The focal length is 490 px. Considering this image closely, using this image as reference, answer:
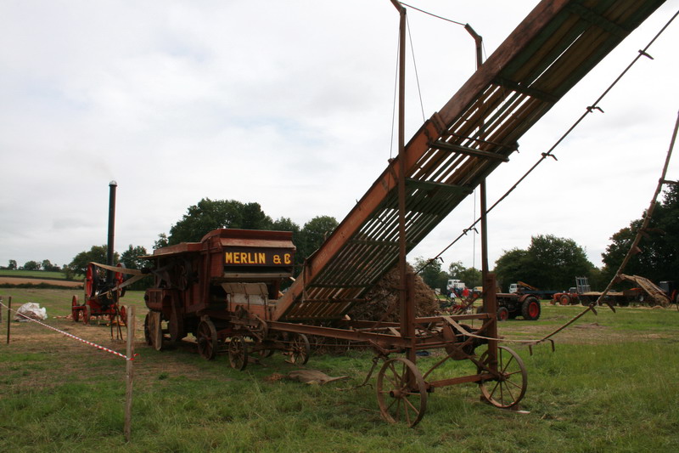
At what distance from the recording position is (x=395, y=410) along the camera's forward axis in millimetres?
6156

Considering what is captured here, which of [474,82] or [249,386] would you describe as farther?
[249,386]

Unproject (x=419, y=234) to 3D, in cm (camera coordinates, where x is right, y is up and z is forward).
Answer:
(117, -12, 722)

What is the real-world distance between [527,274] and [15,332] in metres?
64.0

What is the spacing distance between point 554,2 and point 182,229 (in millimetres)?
55617

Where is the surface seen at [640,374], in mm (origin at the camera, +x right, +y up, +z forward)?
(4496, -2207, 7375)

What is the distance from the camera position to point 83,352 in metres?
10.9

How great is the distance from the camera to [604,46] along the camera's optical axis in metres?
4.91

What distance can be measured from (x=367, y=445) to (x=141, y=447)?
6.89 ft

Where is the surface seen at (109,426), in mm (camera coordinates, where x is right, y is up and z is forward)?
(-2435, -2107, 5215)

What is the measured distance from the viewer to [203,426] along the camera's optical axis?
5.25 metres

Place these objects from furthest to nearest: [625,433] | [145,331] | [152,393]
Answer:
1. [145,331]
2. [152,393]
3. [625,433]

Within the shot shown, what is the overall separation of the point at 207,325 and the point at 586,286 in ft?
116

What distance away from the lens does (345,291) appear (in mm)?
8211

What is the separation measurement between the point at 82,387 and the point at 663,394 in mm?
7625

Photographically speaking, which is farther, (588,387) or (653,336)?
(653,336)

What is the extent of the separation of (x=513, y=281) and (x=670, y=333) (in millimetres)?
56844

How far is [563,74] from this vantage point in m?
5.21

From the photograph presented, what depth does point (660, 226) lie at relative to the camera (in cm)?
4134

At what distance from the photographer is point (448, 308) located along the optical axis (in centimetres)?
1925

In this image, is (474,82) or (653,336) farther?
(653,336)

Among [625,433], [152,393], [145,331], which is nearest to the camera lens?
[625,433]

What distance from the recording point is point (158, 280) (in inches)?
484
